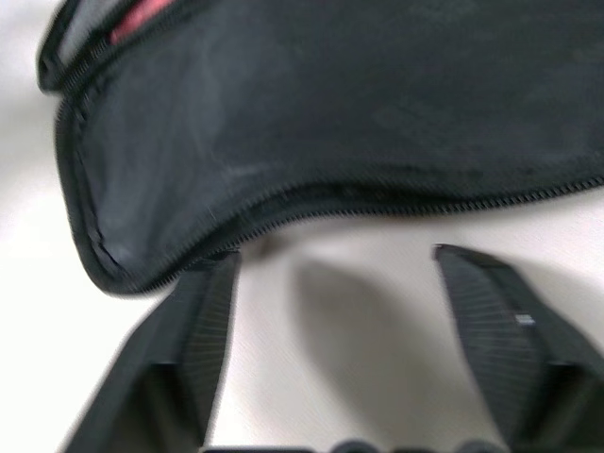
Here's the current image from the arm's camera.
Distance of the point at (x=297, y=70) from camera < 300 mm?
Yes.

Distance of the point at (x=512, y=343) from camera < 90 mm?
Yes.

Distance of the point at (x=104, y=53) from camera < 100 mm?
No.

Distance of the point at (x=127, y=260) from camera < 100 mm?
No.

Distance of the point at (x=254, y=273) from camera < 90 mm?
No.

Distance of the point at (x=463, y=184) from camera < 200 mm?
Yes.

